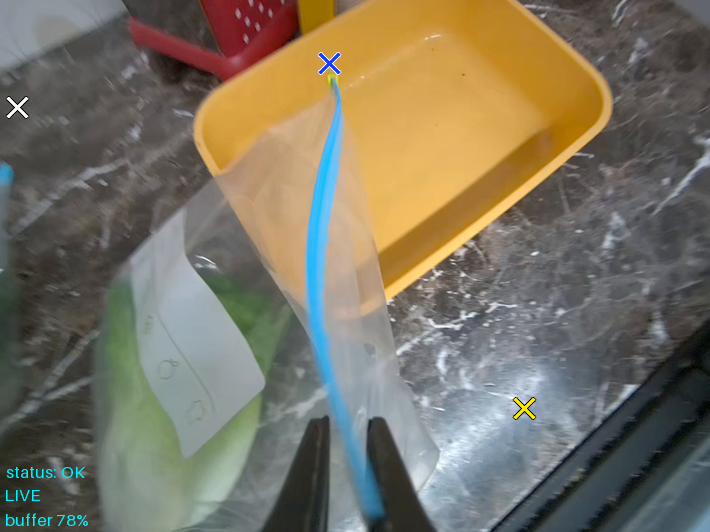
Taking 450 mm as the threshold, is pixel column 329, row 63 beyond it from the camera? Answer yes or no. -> No
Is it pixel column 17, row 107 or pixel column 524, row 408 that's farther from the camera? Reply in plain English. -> Looks like pixel column 17, row 107.
